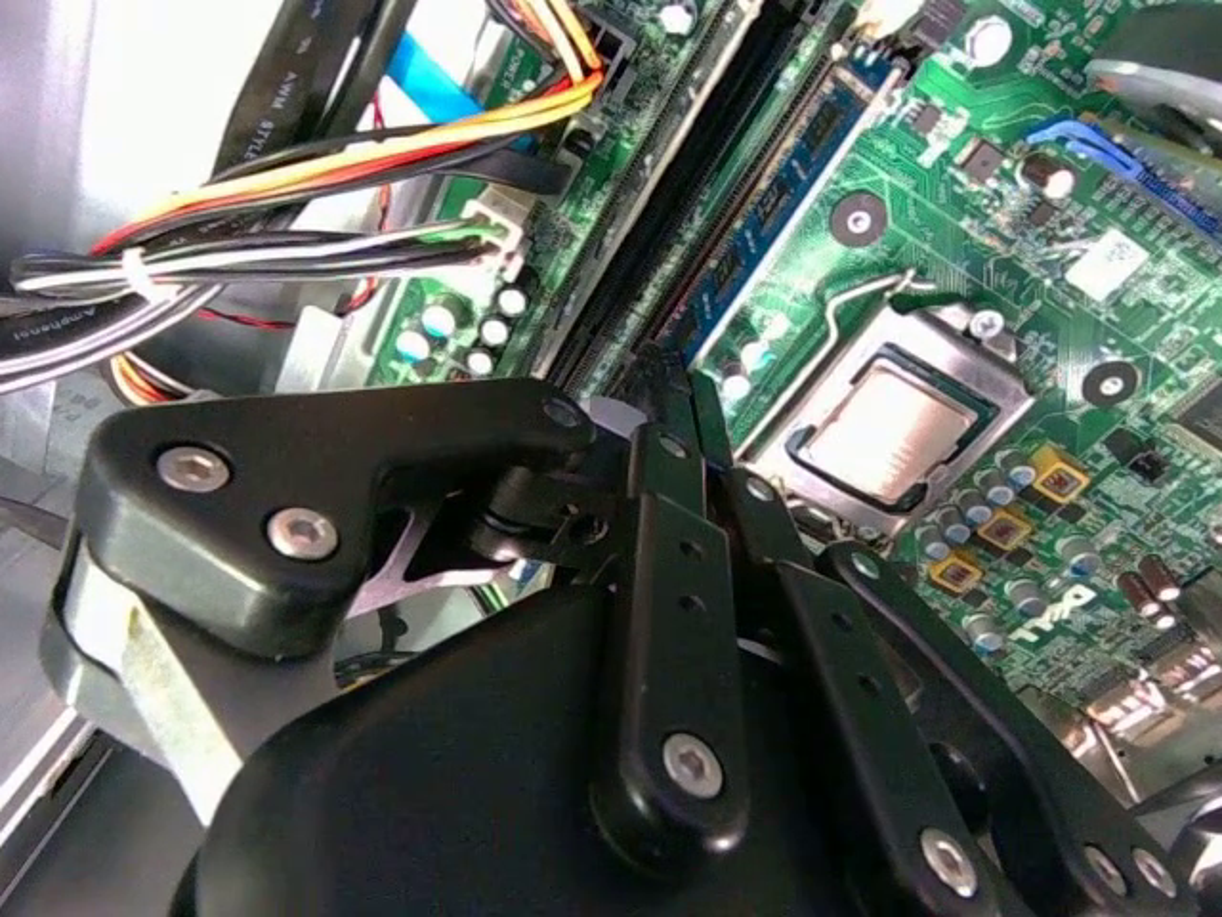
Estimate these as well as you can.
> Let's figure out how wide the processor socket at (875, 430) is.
2.2 inches
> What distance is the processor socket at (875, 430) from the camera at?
7.2 inches
